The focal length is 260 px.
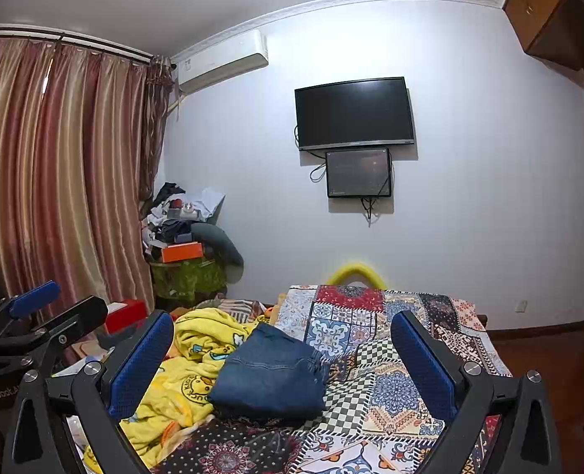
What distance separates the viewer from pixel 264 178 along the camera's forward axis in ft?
5.762

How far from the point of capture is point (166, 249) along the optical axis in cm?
147.5

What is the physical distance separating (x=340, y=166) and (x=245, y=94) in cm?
94.4

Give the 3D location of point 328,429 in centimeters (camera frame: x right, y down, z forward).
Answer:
(7.2, 35.6, 37.7)

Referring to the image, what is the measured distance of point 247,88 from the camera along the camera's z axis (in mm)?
1701

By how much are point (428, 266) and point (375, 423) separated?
4.209 ft

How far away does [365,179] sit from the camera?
4.704 ft

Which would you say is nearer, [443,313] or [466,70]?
[443,313]

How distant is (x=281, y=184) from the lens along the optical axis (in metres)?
1.717

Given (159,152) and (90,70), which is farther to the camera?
(159,152)

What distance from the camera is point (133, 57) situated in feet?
5.097

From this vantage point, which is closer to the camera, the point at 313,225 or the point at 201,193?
the point at 313,225

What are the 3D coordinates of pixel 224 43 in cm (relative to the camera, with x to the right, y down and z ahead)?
(-50.7, -152.2, 155.0)

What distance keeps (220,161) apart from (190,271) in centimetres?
86.9

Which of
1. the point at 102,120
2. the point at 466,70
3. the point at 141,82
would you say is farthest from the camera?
the point at 141,82

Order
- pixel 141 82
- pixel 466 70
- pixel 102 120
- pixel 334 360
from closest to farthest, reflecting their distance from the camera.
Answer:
1. pixel 334 360
2. pixel 466 70
3. pixel 102 120
4. pixel 141 82

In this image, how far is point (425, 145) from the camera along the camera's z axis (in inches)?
52.40

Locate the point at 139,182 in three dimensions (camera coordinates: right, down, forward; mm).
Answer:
(-1226, -446, 1787)

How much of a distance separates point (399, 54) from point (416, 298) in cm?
149.8

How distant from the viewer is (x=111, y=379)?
0.235 feet

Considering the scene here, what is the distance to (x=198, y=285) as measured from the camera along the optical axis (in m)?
1.626

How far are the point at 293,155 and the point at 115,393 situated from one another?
5.576 feet

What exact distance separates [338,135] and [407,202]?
58.1 centimetres
